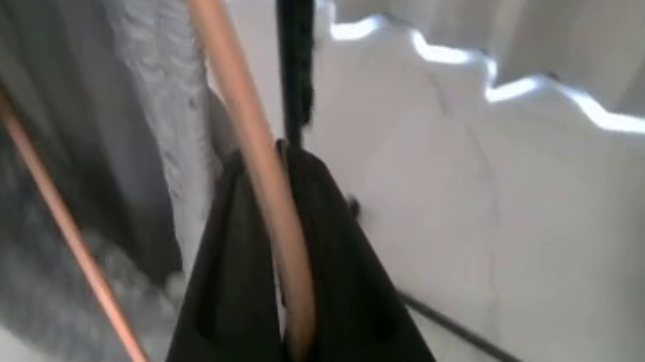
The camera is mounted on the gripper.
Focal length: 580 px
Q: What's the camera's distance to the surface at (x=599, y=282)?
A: 1.17m.
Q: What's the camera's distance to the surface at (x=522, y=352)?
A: 1.09m.
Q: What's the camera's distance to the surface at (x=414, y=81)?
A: 1.44m.
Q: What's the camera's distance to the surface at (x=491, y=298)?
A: 1.15m.
